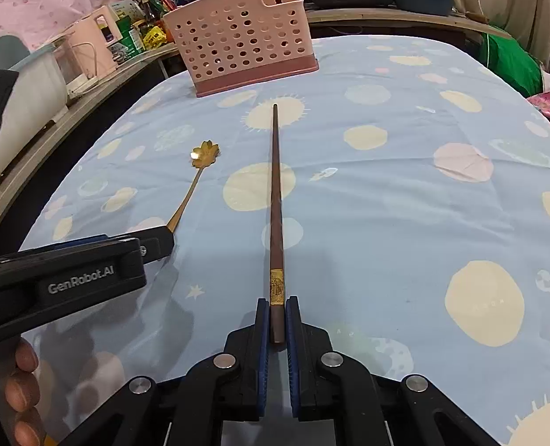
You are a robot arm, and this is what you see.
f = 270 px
Question: Depth of the spot at pixel (198, 91) from the viewer (meters)? Use a full sentence.
Answer: The spot at pixel (198, 91) appears at a camera distance of 0.369 m.

Question: The spot at pixel (470, 269) is how far from the camera (meters)? Use a full sentence.
Answer: Measured from the camera, the spot at pixel (470, 269) is 0.113 m away.

Question: Can you tell how far the spot at pixel (157, 318) is from the camera (meters)? Use a full sentence.
Answer: The spot at pixel (157, 318) is at a depth of 0.141 m.

